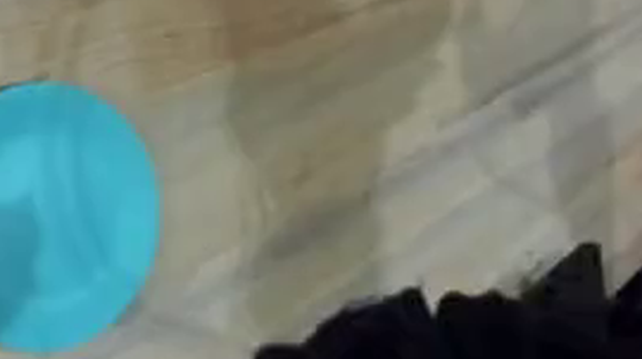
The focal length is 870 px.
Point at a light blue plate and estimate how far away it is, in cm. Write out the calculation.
Location: (41, 189)
Opposite edges: (38, 84), (38, 350)
Apparent size = 350 - 84 = 266 px
Real size ≈ 11.4 cm
Distance from the camera = focal length × real size / apparent size = 870 × 11.4 / 266 = 37.3 cm
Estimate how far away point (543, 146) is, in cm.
66.8
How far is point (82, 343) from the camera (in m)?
0.397
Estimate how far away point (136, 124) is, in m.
0.409
